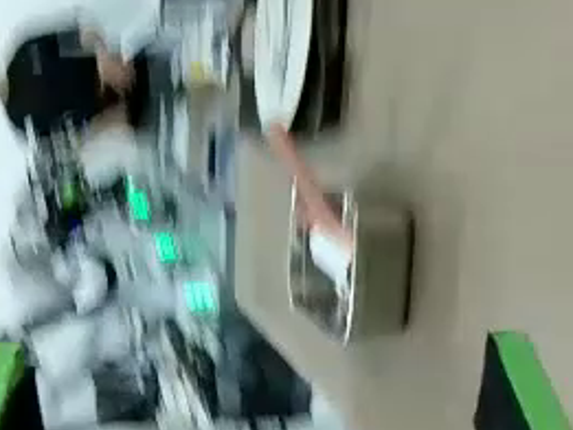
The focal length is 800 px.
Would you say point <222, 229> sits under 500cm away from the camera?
Yes

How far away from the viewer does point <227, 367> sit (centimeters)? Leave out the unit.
231.3

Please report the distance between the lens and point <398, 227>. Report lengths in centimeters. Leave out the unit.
64.8

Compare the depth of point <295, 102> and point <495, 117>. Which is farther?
point <295, 102>

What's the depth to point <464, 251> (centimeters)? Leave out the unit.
57.5

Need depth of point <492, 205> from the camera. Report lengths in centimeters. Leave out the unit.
53.6

